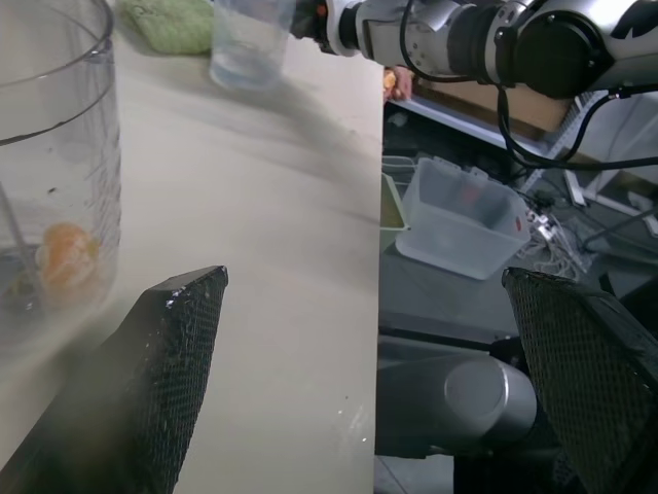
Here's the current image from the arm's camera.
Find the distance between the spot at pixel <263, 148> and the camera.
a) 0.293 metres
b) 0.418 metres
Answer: b) 0.418 metres
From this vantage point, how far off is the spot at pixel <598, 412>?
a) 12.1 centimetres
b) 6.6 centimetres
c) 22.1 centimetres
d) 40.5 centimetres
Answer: b) 6.6 centimetres
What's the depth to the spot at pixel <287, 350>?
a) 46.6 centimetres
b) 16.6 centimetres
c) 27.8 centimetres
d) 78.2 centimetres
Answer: c) 27.8 centimetres
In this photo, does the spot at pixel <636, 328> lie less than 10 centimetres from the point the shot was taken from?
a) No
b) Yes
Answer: b) Yes
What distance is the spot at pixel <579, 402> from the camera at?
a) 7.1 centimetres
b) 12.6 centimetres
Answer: a) 7.1 centimetres
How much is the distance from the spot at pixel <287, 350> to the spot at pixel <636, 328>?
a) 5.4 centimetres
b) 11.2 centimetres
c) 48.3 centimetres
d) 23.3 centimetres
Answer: d) 23.3 centimetres
